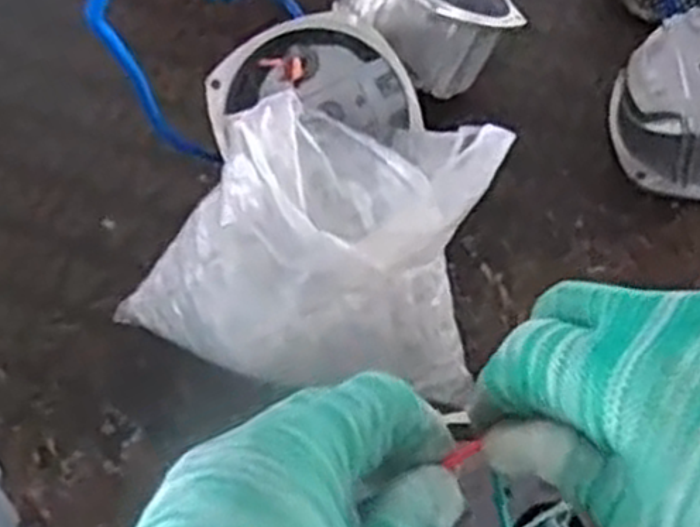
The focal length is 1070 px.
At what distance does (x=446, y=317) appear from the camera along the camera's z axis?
68.9cm

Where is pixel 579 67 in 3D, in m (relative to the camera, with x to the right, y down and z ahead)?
(0.188, -0.161, 0.857)

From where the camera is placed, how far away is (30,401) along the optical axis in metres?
0.706

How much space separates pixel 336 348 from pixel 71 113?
333 millimetres

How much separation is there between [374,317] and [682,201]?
28.2cm

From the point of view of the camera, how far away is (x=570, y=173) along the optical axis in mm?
807

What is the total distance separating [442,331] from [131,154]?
281 millimetres

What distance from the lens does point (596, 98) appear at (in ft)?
2.744

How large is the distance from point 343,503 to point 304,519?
0.066 ft

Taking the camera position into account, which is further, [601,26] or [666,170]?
[601,26]

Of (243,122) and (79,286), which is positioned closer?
(243,122)

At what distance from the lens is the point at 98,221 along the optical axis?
767 mm

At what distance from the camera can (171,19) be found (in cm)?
89.5

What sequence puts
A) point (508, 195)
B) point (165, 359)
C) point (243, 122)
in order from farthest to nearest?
point (508, 195), point (165, 359), point (243, 122)

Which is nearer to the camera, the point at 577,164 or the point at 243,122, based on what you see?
the point at 243,122

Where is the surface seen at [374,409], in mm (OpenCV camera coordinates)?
(7, 42, 309)

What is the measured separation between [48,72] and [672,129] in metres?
0.489

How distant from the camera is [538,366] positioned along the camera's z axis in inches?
11.79

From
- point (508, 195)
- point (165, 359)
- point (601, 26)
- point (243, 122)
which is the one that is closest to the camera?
point (243, 122)

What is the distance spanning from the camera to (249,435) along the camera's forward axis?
293 millimetres

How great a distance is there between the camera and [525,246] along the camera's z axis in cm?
77.2

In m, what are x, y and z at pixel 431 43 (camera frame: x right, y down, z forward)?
(0.059, -0.159, 0.763)

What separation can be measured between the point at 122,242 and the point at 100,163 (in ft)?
0.270
